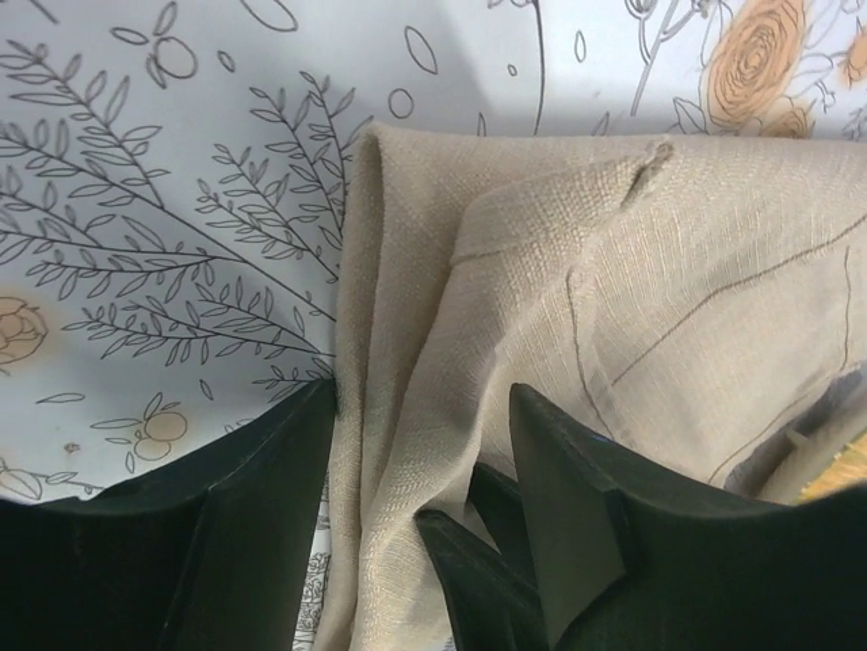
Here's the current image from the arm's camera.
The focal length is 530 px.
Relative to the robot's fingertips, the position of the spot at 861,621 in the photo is lower.
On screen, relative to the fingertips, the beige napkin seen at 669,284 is higher.
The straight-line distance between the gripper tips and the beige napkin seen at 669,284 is 0.09 metres.
